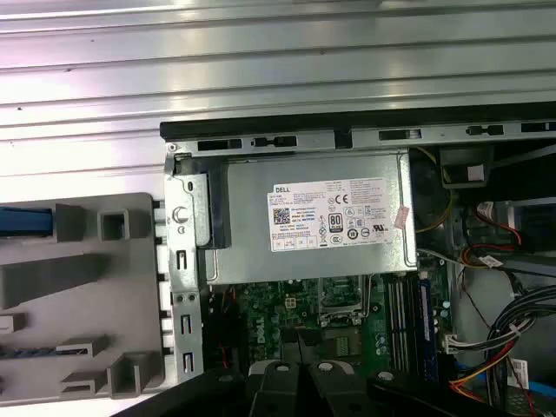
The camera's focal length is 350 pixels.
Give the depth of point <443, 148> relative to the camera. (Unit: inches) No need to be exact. 9
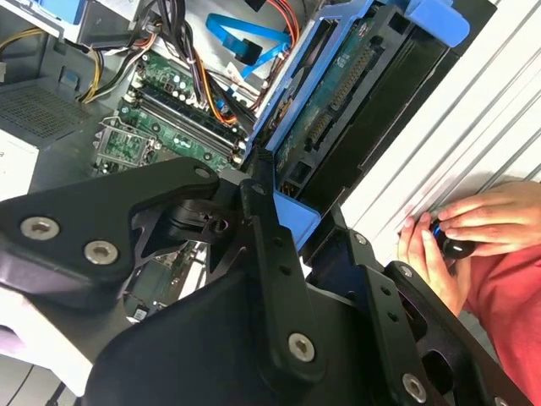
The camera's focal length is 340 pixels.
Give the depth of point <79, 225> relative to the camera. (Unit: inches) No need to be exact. 3
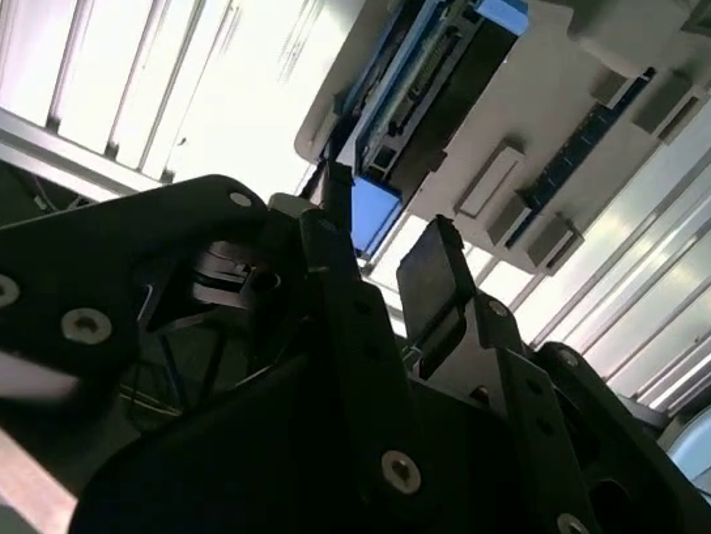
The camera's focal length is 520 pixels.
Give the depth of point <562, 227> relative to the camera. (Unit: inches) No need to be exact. 14
